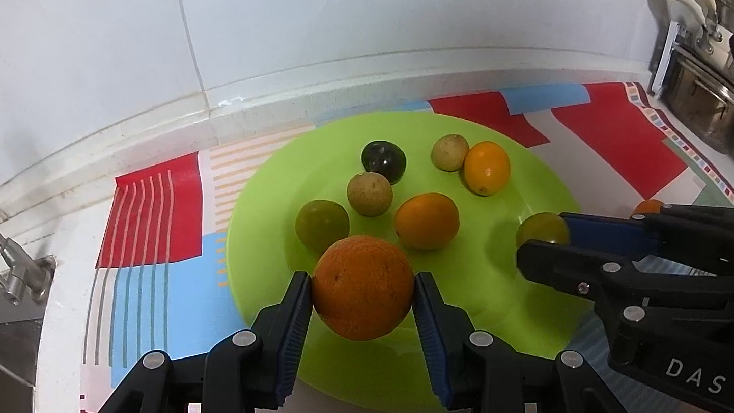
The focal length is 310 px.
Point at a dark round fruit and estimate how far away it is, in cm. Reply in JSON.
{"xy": [380, 157], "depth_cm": 19.9}
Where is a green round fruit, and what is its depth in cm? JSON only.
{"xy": [321, 223], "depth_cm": 16.4}
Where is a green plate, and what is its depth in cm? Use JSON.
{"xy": [384, 373], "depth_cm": 11.7}
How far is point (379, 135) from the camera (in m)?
0.238
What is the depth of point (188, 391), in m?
0.060
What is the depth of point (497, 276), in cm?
15.8
